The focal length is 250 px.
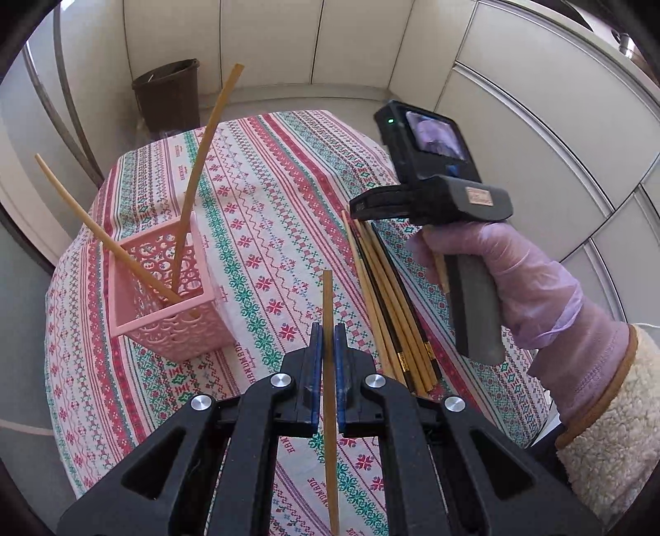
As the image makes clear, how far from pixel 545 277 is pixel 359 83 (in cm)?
124.5

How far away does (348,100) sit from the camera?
1.055m

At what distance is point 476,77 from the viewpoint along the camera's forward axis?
557 millimetres

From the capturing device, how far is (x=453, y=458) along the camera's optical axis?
4.6cm

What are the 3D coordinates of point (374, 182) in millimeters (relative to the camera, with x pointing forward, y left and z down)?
(356, -66, -129)

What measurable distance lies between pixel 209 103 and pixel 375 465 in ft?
4.184

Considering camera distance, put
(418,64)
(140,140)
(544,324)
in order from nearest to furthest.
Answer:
(544,324)
(140,140)
(418,64)

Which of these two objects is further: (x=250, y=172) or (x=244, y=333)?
(x=250, y=172)

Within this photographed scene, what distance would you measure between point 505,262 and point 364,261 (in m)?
0.160

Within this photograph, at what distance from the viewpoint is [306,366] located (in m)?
0.089

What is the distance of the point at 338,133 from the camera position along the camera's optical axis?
15.98 inches

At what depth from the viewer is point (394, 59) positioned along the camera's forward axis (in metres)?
0.877

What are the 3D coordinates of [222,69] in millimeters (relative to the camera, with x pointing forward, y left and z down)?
(736, 443, -826)

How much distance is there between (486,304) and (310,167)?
0.284 meters

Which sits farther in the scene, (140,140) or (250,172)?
(140,140)

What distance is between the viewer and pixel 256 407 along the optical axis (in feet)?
0.212

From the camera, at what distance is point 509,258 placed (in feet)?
0.459
